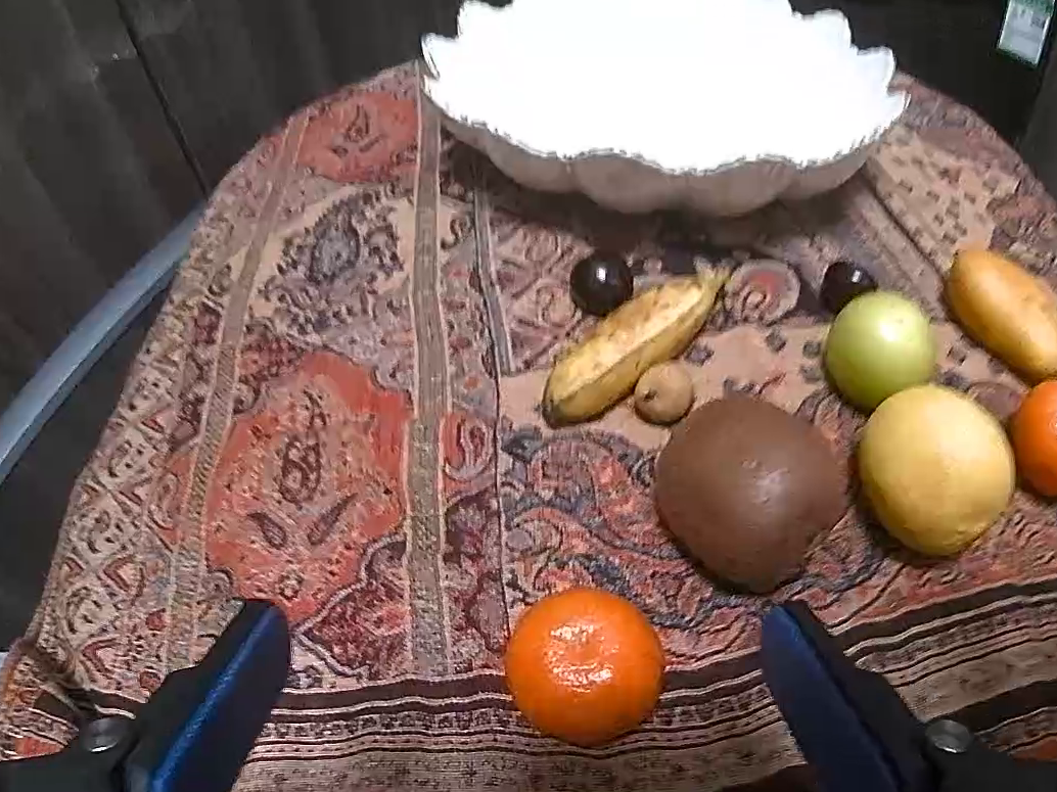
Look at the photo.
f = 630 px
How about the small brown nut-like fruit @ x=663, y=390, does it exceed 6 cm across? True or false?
False
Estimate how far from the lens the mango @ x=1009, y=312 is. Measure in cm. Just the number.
22.2
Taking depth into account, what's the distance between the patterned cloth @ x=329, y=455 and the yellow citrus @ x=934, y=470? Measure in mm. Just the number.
224
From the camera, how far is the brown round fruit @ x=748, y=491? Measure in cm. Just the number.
17.6
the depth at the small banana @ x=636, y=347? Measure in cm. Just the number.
24.0
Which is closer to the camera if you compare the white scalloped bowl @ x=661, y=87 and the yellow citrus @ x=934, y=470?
yellow citrus
